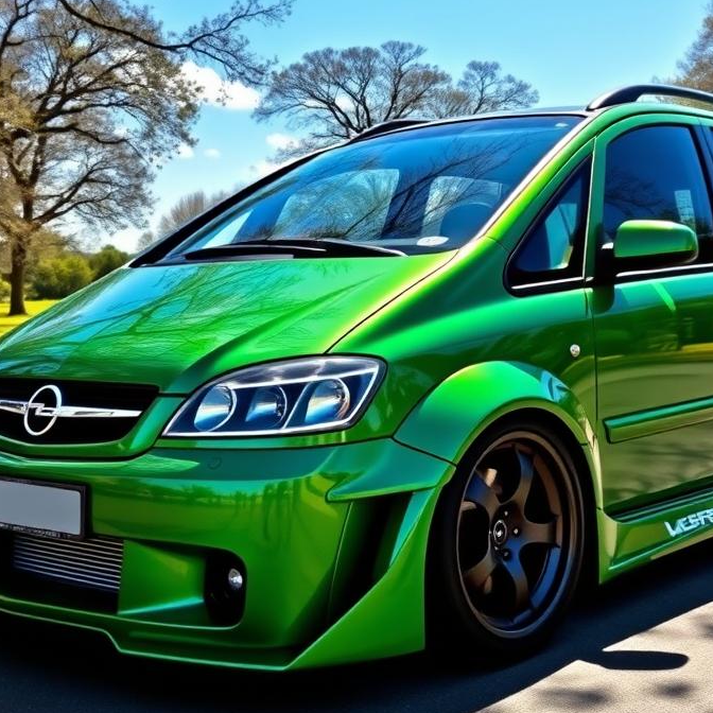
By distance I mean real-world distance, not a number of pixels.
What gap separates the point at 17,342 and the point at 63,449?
2.18 ft

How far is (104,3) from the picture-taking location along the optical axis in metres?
32.5

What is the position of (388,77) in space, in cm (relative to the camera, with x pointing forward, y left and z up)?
(4921, -153, 1315)

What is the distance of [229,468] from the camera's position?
2.70 m

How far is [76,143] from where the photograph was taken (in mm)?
42319

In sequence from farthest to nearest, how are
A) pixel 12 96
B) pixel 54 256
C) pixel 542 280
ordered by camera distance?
pixel 54 256, pixel 12 96, pixel 542 280

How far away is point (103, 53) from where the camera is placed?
3688 cm

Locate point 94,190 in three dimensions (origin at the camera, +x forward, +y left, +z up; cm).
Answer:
(4519, 1109, 707)

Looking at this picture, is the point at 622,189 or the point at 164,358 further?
the point at 622,189

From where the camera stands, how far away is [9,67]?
1500 inches

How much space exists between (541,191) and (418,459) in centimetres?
117

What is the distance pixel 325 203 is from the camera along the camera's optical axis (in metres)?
4.03

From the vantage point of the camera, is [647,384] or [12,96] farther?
[12,96]

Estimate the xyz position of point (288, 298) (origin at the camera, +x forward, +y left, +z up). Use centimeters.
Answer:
(314, 20, 17)

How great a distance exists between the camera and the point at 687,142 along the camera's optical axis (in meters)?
4.18

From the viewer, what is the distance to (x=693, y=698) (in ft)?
9.41

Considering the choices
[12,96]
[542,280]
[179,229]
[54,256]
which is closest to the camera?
[542,280]

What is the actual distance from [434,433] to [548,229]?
39.0 inches

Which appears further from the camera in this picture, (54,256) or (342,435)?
(54,256)

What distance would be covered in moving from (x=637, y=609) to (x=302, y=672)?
1.26 meters

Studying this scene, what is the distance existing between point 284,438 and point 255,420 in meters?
0.10

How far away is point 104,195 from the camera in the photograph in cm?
4517

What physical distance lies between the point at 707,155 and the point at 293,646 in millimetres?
2737
